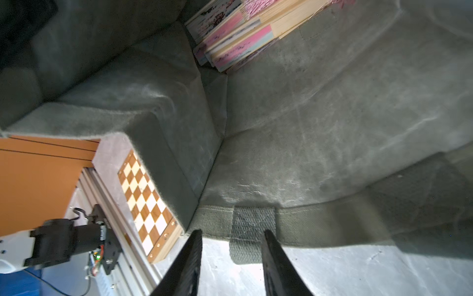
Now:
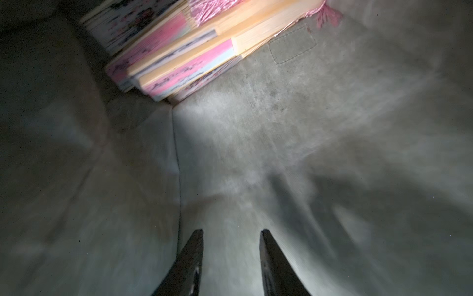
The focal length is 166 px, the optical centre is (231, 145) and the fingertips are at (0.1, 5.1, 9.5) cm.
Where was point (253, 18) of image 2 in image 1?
[286, 8]
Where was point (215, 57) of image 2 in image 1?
[259, 38]
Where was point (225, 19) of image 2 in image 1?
[266, 11]
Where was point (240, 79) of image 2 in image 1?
[275, 53]
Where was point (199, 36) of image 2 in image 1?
[249, 24]
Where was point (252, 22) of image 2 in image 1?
[285, 11]
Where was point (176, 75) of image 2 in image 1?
[233, 51]
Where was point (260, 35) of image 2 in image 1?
[292, 21]
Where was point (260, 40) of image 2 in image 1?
[293, 25]
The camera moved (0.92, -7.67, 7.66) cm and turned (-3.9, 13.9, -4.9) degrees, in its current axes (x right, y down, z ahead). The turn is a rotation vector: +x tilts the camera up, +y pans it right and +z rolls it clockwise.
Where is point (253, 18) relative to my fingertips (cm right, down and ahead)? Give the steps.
In image 1: (286, 8)
Lens distortion: small, but non-square pixels can throw off triangulation
Depth by eye ≈ 17.2 cm
Right of the camera ≈ 2.3 cm
Down from the camera ≈ -12.3 cm
Offset = (right, down, depth) - fingertips = (2.3, -12.3, 17.2) - (0.1, 5.1, 9.5) = (2.2, -17.4, 7.7) cm
Is that point where the fingertips would close? no
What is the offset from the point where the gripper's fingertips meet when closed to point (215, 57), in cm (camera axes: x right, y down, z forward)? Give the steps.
In image 1: (259, 38)
Lens distortion: small, but non-square pixels can throw off triangulation
Depth by eye ≈ 18.4 cm
Right of the camera ≈ -1.8 cm
Down from the camera ≈ -9.1 cm
Offset = (right, down, depth) - fingertips = (-1.8, -9.1, 18.4) - (0.1, 5.1, 9.5) = (-1.9, -14.2, 8.9) cm
Is that point where the fingertips would close? no
